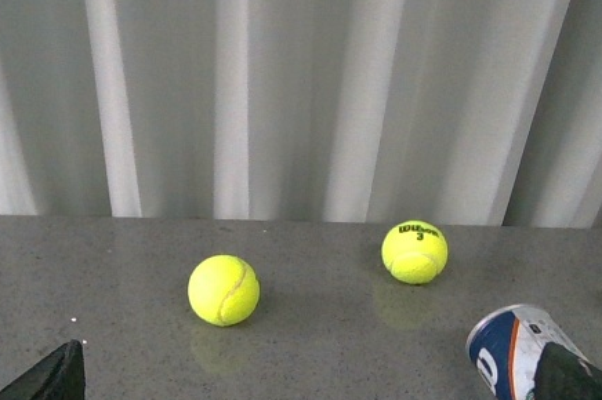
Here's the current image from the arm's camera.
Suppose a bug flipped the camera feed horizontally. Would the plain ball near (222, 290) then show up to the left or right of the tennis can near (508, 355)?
right
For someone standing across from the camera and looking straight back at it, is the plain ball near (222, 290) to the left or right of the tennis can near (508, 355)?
right
